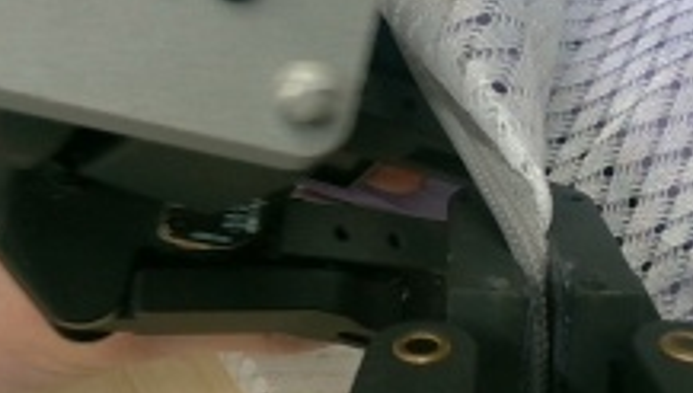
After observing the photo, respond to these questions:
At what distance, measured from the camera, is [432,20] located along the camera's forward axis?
111mm

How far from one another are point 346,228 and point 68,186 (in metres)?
0.041

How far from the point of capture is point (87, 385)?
23.3 cm

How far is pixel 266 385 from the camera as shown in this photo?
0.695 feet

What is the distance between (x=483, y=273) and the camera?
0.304ft

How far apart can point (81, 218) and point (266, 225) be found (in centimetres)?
2.4

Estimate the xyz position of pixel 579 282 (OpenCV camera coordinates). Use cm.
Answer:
(3.0, 1.1, 8.6)

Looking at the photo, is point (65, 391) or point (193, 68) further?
point (65, 391)

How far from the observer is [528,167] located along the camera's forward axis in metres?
0.100

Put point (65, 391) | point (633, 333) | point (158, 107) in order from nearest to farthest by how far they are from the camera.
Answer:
point (158, 107) → point (633, 333) → point (65, 391)

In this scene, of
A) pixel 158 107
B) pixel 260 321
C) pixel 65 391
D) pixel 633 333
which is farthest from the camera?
pixel 65 391

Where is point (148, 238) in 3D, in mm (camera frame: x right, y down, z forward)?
(-26, 6, 99)

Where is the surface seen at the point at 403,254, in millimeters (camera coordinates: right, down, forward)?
(11, 10, 126)

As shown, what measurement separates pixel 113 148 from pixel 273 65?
1.24 inches

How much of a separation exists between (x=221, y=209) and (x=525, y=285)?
42 mm

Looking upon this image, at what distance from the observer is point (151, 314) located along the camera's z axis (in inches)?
3.87

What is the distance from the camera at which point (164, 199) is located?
9.4cm

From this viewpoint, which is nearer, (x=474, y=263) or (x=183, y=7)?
(x=183, y=7)

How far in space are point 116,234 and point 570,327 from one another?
60 mm

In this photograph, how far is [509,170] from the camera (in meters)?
0.102

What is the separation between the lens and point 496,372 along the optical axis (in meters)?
0.090

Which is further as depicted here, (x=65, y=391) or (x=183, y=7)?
(x=65, y=391)

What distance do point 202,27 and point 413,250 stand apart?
3.20 inches
